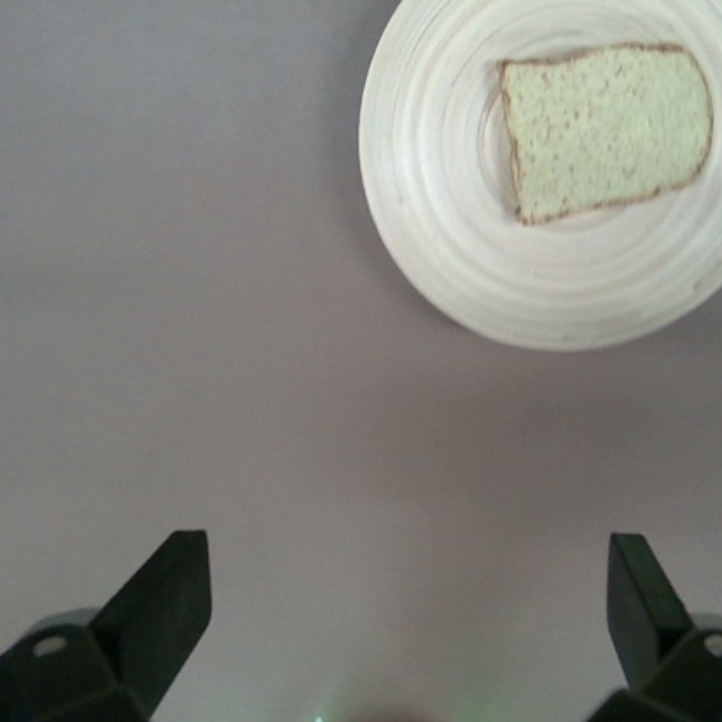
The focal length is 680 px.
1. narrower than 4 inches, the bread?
No.
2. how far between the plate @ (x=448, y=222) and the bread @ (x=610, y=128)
It comes to 5.3 inches.
